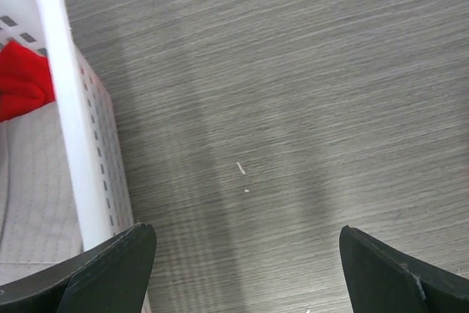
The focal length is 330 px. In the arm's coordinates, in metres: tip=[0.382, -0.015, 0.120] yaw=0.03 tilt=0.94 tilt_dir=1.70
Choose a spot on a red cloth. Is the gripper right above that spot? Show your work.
Red cloth: at (17, 74)
Where the gripper would land: (267, 224)
Gap right in the picture ≈ -0.160 m
Gap up in the picture ≈ 0.101 m
Picture right, in the arm's axes = (cos(yaw), sin(yaw)) = (cos(0.03), sin(0.03)) = (1.000, 0.030)
Picture up, in the arm's axes = (-sin(yaw), cos(yaw)) = (-0.030, 1.000)
Move = gap right * picture right + gap up * picture up = -0.160 * (1.000, 0.030) + 0.101 * (-0.030, 1.000) = (-0.163, 0.096) m
New position = tip + move = (0.382, -0.015) + (-0.163, 0.096) = (0.219, 0.081) m
Distance to move = sqrt((-0.163)^2 + 0.096^2) = 0.189 m
Lined up (within 0.02 m)? 0.189 >= 0.02, so no
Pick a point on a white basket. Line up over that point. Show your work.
White basket: at (28, 16)
Where the gripper would land: (267, 224)
Gap right in the picture ≈ -0.131 m
Gap up in the picture ≈ 0.124 m
Picture right, in the arm's axes = (cos(yaw), sin(yaw)) = (cos(0.03), sin(0.03)) = (1.000, 0.030)
Picture up, in the arm's axes = (-sin(yaw), cos(yaw)) = (-0.030, 1.000)
Move = gap right * picture right + gap up * picture up = -0.131 * (1.000, 0.030) + 0.124 * (-0.030, 1.000) = (-0.135, 0.120) m
New position = tip + move = (0.382, -0.015) + (-0.135, 0.120) = (0.247, 0.105) m
Distance to move = sqrt((-0.135)^2 + 0.120^2) = 0.181 m
Already lined up (within 0.02 m)? 0.181 >= 0.02, so no
